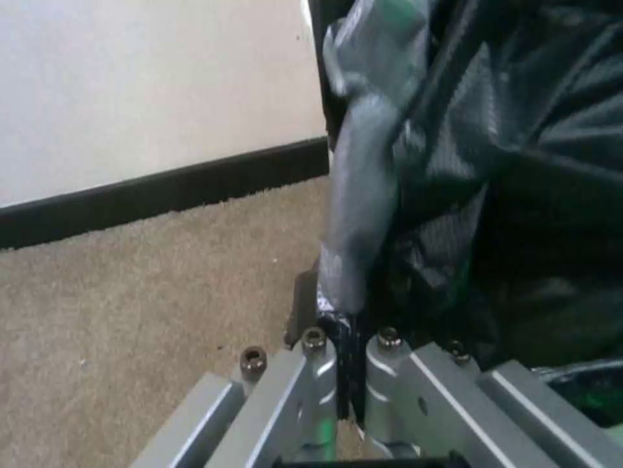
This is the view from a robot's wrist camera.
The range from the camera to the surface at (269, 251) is 439 mm.
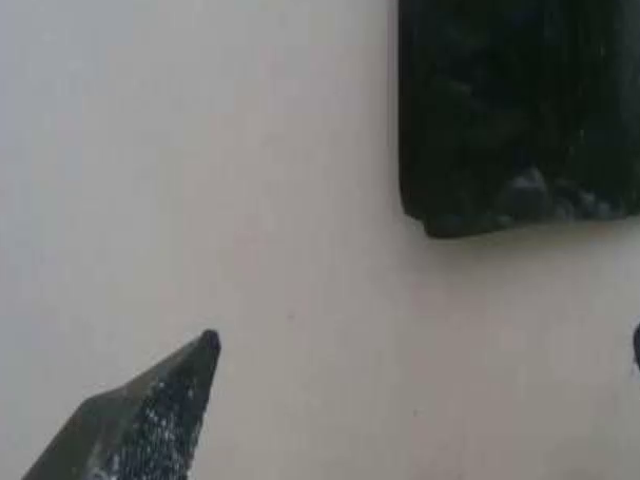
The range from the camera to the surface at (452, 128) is 461 mm.
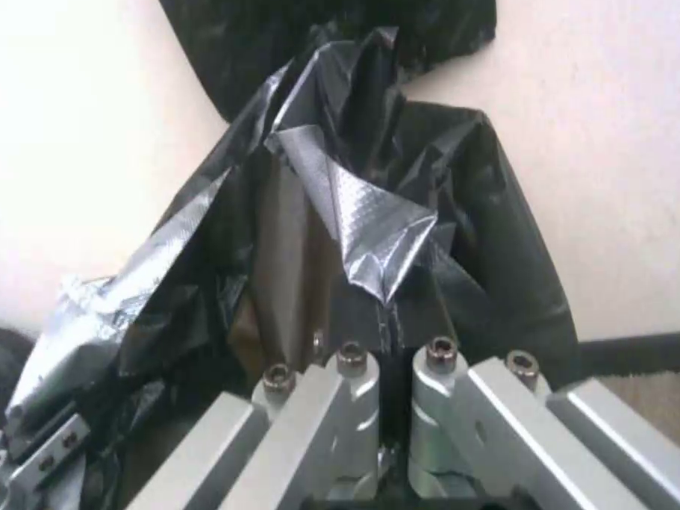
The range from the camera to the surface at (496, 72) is 359 mm.
